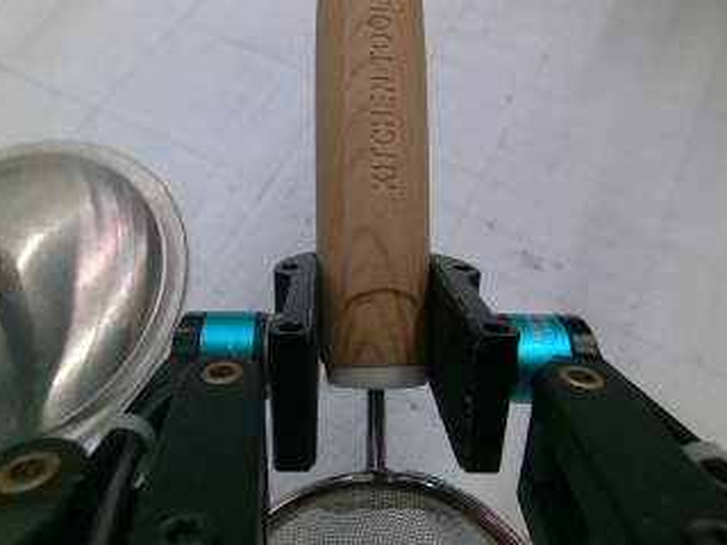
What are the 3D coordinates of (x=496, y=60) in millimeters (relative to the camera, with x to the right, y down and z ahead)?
(64, -104, 246)

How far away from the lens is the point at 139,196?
8.18 inches

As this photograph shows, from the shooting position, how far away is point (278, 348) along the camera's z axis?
0.071 meters

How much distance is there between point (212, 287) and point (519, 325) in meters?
0.141

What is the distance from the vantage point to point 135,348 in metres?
0.177

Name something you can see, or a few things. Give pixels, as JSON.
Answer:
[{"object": "small wire-mesh strainer", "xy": [378, 514]}]

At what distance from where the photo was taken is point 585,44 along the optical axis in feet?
0.822

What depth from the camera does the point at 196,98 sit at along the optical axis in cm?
23.4

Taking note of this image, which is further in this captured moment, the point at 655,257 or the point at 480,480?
the point at 655,257

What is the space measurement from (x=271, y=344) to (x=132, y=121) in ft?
0.661

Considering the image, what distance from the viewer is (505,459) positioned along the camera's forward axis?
16.7 centimetres

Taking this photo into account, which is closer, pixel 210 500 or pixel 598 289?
pixel 210 500

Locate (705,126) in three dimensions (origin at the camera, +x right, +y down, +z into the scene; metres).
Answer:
(0.150, -0.065, 0.229)

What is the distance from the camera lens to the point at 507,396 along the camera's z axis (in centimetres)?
7.2

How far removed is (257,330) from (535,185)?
170 millimetres

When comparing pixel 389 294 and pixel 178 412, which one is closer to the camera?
pixel 178 412

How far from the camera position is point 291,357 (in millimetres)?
71

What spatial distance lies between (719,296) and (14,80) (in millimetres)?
333
